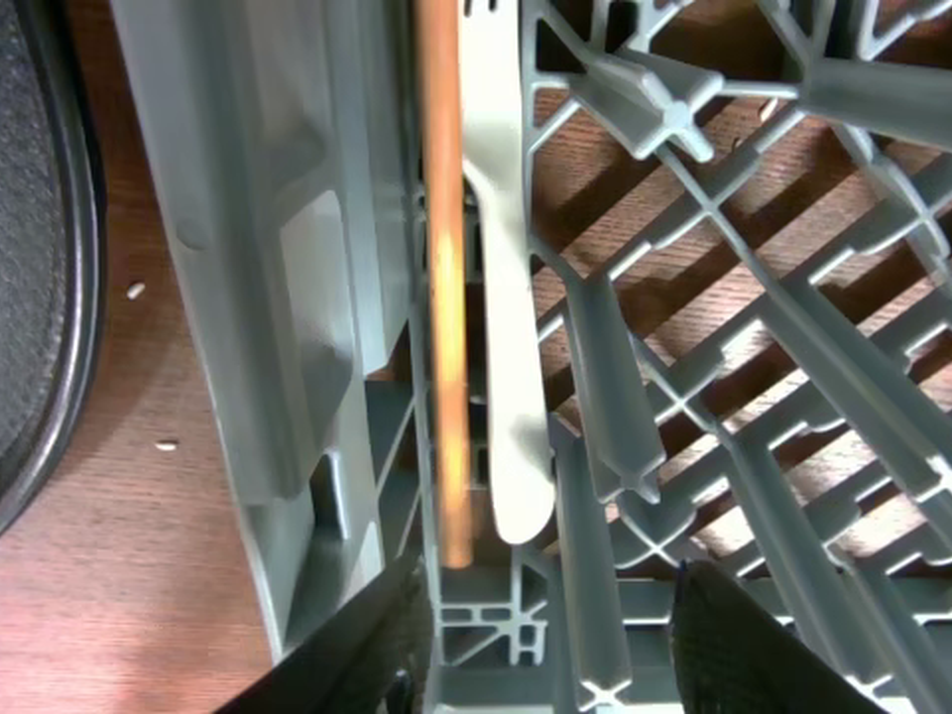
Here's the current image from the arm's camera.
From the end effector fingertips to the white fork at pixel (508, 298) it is 3.1 in.
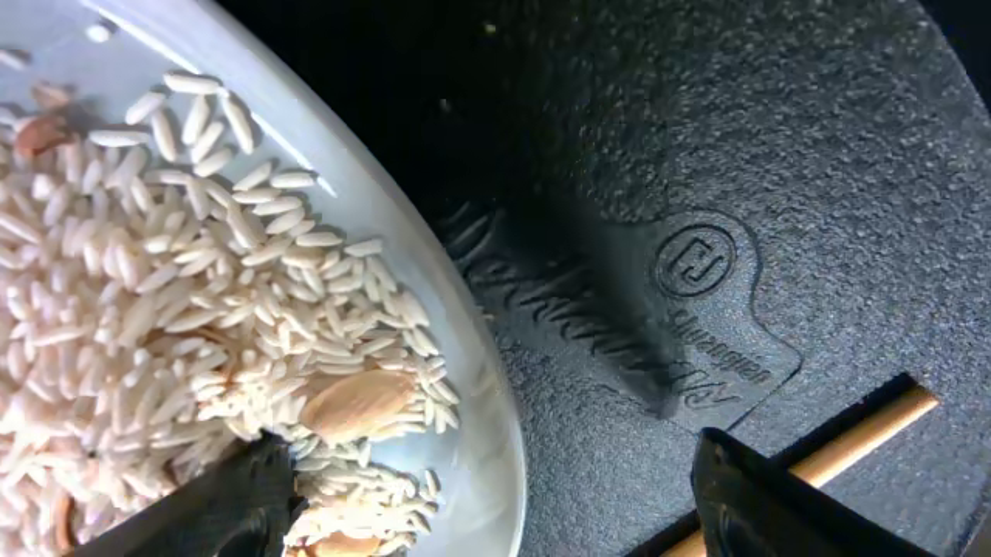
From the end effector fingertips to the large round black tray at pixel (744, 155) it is 2.7 in.
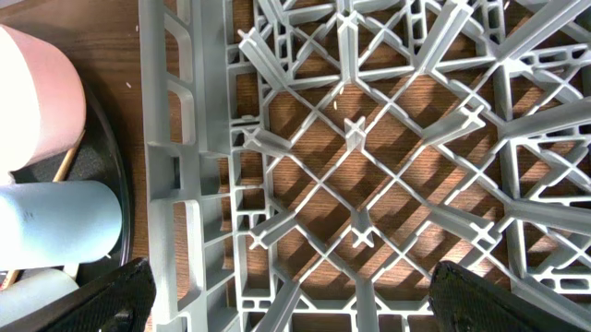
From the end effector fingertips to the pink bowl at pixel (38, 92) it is 9.5 in.
